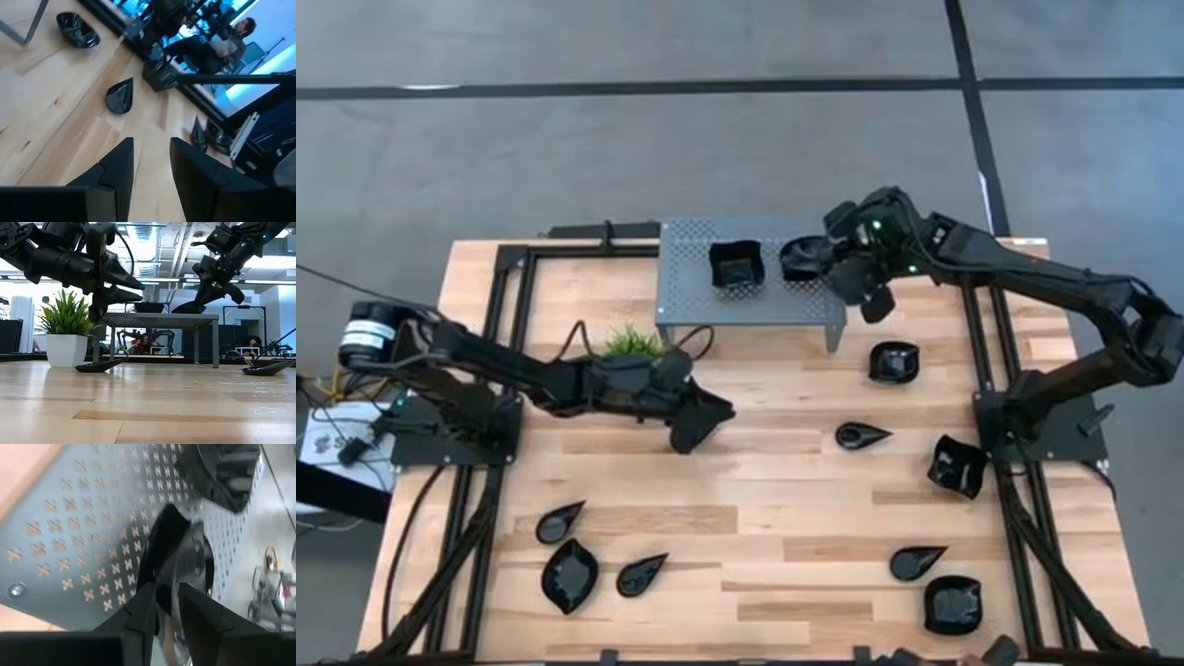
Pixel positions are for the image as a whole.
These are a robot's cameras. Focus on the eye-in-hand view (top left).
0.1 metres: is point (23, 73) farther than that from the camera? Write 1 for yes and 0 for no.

1

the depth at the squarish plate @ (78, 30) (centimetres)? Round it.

I'd estimate 37 centimetres.

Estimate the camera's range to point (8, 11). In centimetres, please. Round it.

Maybe 30 centimetres.

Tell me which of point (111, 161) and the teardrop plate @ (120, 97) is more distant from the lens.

The teardrop plate @ (120, 97) is more distant.

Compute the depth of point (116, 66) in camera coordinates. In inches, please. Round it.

Roughly 17 inches.

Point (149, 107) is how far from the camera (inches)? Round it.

17 inches.

